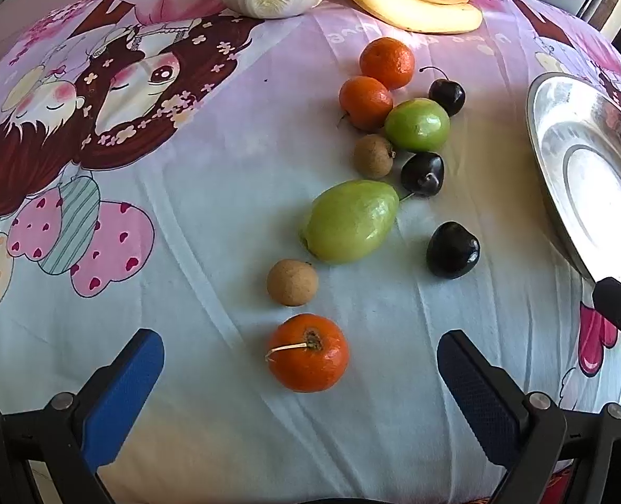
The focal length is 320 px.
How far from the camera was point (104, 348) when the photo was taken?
152 mm

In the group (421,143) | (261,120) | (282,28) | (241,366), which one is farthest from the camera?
(282,28)

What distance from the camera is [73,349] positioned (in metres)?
0.150

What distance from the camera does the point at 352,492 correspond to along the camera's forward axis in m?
0.130

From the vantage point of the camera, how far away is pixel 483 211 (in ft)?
0.597

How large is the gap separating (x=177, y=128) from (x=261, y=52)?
0.095 m

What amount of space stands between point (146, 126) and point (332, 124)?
0.135 meters

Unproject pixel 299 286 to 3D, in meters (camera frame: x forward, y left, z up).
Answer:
(0.151, 0.005, -0.016)

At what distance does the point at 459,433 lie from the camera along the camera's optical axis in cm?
13.9

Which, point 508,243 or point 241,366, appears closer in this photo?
point 241,366

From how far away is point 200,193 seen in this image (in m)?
0.183

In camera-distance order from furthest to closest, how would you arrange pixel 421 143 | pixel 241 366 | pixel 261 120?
pixel 261 120
pixel 421 143
pixel 241 366

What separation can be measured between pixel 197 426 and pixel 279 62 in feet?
0.824

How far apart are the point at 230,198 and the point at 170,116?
0.291ft

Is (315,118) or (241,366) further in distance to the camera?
(315,118)

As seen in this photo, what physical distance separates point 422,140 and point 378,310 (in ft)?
0.324

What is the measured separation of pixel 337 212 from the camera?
0.492ft

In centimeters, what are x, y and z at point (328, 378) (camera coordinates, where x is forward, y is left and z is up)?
(13.3, -0.8, -5.5)

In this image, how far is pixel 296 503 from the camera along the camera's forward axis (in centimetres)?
12.8

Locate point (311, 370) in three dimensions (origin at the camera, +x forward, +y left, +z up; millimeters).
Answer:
(131, 0, -50)

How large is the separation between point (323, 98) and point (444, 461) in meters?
0.237

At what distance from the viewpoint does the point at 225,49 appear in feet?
0.745
